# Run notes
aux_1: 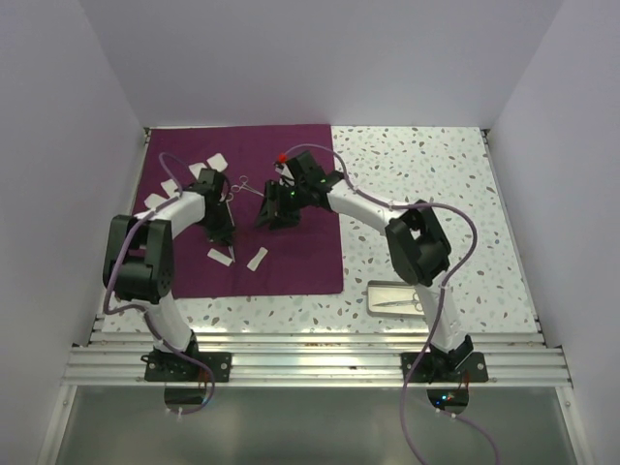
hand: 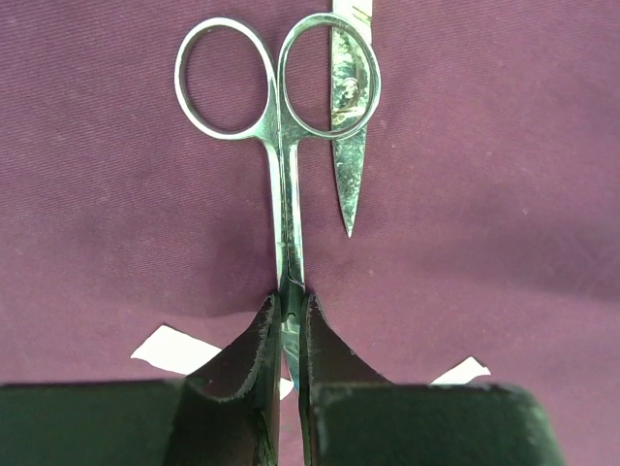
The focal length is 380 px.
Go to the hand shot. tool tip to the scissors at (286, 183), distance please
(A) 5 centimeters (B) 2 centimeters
A
